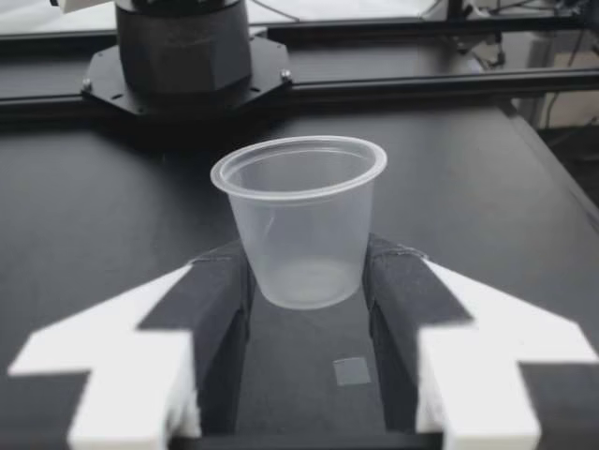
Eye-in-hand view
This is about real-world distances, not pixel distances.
**Checking: how far is the point at (474, 173) from the point at (441, 75)? Roughly is fine.**
154 mm

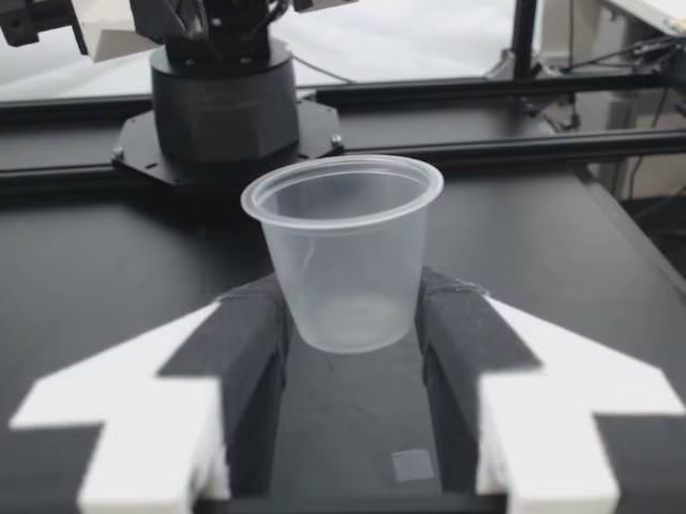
**Checking: how far is the point at (232, 109) from the point at (649, 342)? Roughly is fine.**
353 mm

